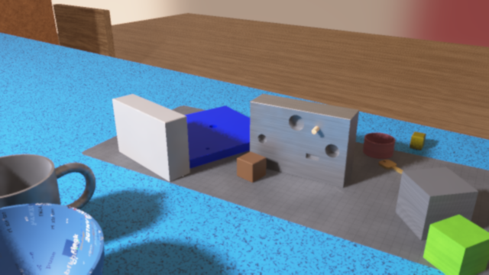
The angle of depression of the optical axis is 24°.
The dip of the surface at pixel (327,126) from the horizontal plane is 90°.
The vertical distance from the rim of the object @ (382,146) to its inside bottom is 2 centimeters.
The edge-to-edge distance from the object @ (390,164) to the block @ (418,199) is 6 centimeters.
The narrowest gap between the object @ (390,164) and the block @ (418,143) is 6 centimeters.
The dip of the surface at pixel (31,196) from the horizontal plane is 90°.
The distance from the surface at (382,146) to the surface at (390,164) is 3 centimeters.
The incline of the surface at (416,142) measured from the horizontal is 90°.
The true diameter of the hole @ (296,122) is 2 centimeters.
